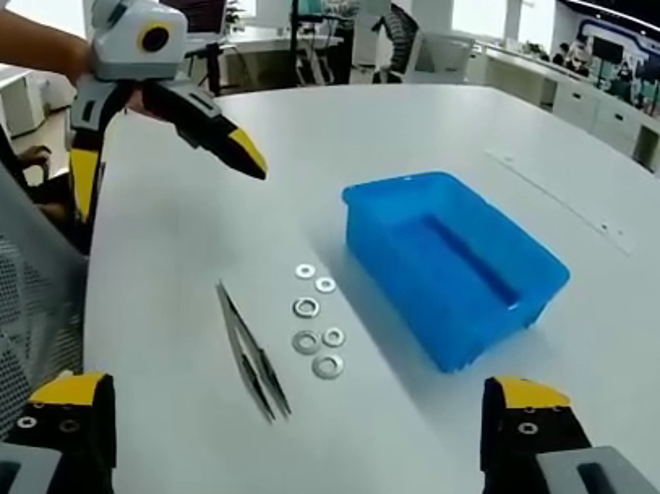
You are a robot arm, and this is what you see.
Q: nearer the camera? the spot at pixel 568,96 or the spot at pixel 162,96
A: The spot at pixel 162,96.
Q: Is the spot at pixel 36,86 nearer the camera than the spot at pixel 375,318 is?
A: Nope.
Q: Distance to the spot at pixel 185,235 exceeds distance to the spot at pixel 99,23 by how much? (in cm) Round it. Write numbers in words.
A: Thirteen centimetres.
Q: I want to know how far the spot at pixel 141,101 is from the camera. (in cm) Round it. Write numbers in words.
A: Twenty-five centimetres.
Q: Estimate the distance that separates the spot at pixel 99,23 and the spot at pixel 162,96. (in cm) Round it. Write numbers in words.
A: Nine centimetres.
